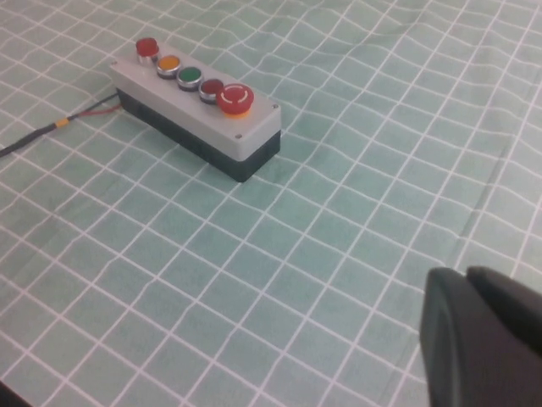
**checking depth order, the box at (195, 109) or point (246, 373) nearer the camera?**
Point (246, 373) is closer to the camera.

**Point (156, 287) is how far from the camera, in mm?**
486 mm or so.

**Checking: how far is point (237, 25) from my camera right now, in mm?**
About 744 mm from the camera.

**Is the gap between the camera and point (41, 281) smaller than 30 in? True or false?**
True.

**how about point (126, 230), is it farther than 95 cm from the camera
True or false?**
False.

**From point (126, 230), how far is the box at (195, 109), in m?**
0.144 m

